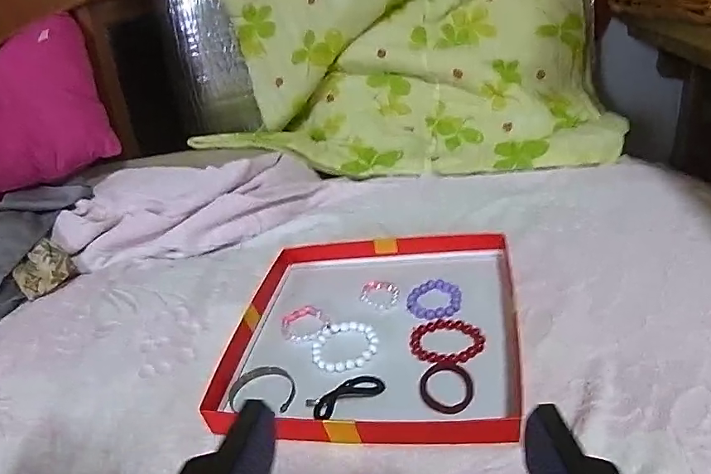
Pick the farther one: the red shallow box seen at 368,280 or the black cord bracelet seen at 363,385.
The red shallow box.
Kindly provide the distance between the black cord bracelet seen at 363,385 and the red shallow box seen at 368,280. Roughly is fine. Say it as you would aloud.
Sixteen centimetres.
